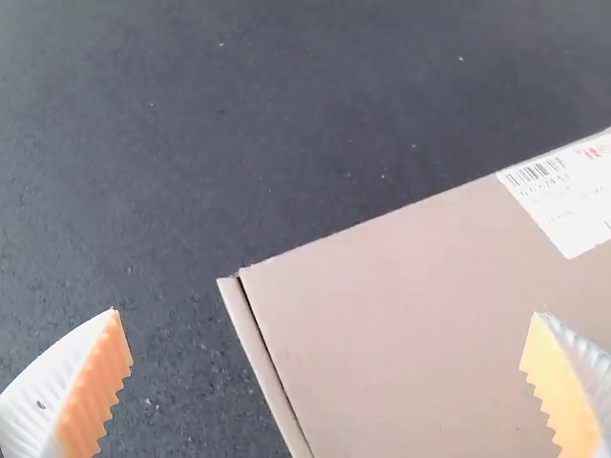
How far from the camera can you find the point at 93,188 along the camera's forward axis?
0.272 meters

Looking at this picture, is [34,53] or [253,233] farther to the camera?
[34,53]

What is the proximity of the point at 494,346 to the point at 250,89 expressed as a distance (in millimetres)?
216

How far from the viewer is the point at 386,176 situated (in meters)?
0.274

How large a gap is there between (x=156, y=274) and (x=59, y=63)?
7.56 inches

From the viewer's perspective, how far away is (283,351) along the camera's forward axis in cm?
14.8

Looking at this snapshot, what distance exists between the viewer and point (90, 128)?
0.950 ft

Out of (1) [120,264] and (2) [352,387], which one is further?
(1) [120,264]

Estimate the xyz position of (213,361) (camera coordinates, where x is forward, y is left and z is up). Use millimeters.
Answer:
(235, 54, -57)

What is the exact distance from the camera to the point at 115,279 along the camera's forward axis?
25.1 centimetres

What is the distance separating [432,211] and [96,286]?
17.9cm

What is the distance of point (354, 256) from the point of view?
0.518ft

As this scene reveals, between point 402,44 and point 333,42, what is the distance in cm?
4.4

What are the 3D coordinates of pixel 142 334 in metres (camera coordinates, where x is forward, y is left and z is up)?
(0.240, 0.091, -0.047)

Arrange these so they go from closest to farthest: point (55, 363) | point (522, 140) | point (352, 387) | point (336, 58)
point (55, 363) → point (352, 387) → point (522, 140) → point (336, 58)

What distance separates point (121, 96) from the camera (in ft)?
0.980

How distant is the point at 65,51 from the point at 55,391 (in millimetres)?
317

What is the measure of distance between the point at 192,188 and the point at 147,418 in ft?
0.402

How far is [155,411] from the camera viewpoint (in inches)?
8.85

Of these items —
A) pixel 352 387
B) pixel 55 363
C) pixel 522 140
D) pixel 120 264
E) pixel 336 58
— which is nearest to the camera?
pixel 55 363

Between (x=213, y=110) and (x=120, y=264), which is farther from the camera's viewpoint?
(x=213, y=110)

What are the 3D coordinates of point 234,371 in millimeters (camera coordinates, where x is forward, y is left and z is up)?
(234, 44, -61)

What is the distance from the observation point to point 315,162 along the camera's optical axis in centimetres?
27.7
